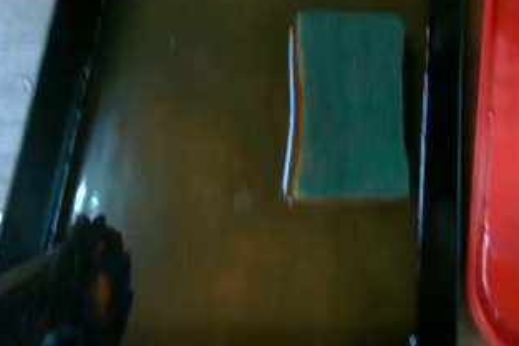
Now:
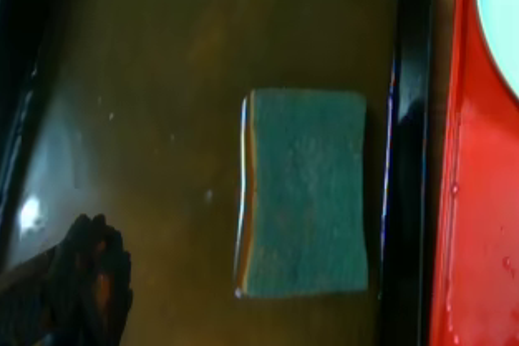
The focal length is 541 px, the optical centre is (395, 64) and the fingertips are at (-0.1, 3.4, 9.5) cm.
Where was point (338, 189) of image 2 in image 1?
[380, 103]
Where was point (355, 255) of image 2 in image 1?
[397, 165]
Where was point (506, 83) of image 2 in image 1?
out of view
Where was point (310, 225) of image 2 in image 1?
[355, 135]
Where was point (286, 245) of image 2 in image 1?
[332, 152]
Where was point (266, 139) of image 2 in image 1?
[312, 56]
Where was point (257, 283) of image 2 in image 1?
[307, 186]
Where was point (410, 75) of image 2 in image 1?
[446, 4]
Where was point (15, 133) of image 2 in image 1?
[89, 55]
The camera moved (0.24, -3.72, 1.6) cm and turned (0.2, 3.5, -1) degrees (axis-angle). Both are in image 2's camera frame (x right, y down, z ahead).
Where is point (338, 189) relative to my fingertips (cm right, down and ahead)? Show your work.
Match in image 1: (380, 103)
Lens distortion: small
With the camera's turn undone = (380, 103) rotated by (-0.2, -3.5, 1) degrees = (346, 104)
Shift in y = 104 - 189 = -85 px
Pixels from centre = 104 - 64 = 40 px
Depth = (focal length * move down - pixels from centre * move ahead) / shift = (541 * (-3.72) - 40 * 1.6) / (-85) = (-2012.52 - 64) / (-85) = -2076.52 / (-85) = 24.4 cm
Right of the camera = (x - centre x) * depth / focal length = (338 - 395) * 24.4 / 541 = -2.6 cm
Down from the camera = (y - centre y) * depth / focal length = (189 - 64) * 24.4 / 541 = 5.6 cm
Offset = (right, down, depth) - fingertips = (-2.6, 5.6, 24.4) - (-0.1, 3.4, 9.5) = (-2.5, 2.2, 14.9) cm
Between the fingers? no
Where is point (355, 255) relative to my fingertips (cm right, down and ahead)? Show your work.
Match in image 1: (397, 165)
Lens distortion: small
With the camera's turn undone = (397, 165) rotated by (-0.2, -3.5, 1) degrees = (362, 167)
Shift in y = 167 - 255 = -88 px
Pixels from centre = 167 - 64 = 103 px
Depth = (focal length * move down - pixels from centre * move ahead) / shift = (541 * (-3.72) - 103 * 1.6) / (-88) = (-2012.52 - 164.8) / (-88) = -2177.32 / (-88) = 24.7 cm
Right of the camera = (x - centre x) * depth / focal length = (355 - 395) * 24.7 / 541 = -1.8 cm
Down from the camera = (y - centre y) * depth / focal length = (255 - 64) * 24.7 / 541 = 8.7 cm
Offset = (right, down, depth) - fingertips = (-1.8, 8.7, 24.7) - (-0.1, 3.4, 9.5) = (-1.7, 5.3, 15.2) cm
Between the fingers? no
